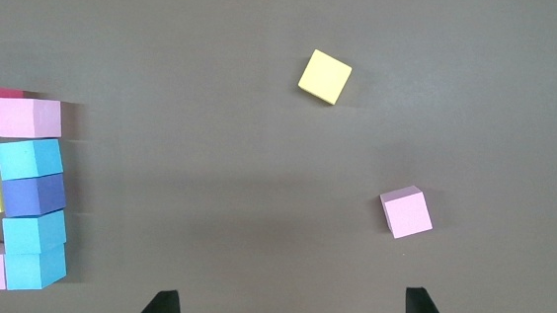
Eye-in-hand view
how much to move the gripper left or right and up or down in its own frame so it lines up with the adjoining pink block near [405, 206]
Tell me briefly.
Shift 5.8 inches to the right and 2.6 inches down.
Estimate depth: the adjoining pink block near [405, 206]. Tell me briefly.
Maybe 22.9 inches.
